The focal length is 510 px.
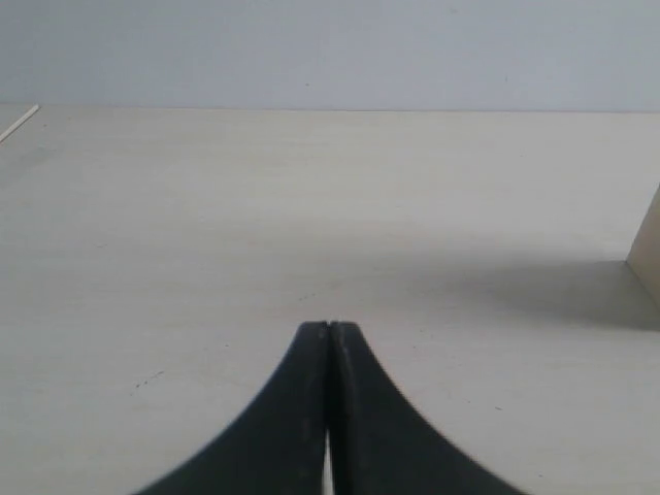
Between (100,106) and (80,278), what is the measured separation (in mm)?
337

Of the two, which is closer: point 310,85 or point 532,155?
point 532,155

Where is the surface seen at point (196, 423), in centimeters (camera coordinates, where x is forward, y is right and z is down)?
(29.1, -7.5, 11.3)

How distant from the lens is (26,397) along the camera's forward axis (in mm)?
302

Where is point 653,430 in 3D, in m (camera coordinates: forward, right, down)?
(0.294, 0.187, 0.118)

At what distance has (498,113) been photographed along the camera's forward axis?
66.1 cm

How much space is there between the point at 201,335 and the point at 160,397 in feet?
0.17

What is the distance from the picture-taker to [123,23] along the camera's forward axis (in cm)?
58.5

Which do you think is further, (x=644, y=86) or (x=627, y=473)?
(x=644, y=86)

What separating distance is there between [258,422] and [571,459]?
26.7 centimetres

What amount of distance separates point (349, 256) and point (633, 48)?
47.3 centimetres

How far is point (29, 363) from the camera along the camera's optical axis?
322 millimetres

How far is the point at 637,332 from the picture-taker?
0.36 meters

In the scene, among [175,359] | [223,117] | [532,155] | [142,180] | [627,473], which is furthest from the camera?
[223,117]

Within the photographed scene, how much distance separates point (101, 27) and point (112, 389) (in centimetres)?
44.8

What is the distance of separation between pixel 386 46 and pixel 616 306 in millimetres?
386

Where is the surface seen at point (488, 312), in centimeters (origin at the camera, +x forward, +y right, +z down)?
(36.7, 11.5, 6.4)

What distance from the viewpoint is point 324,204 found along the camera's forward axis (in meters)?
0.48

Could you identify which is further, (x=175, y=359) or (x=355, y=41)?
(x=355, y=41)

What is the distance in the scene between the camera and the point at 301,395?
0.08 metres

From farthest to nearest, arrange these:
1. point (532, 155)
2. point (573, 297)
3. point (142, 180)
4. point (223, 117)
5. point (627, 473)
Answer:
point (223, 117)
point (532, 155)
point (142, 180)
point (573, 297)
point (627, 473)

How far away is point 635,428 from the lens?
0.29m

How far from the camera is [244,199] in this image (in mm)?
480
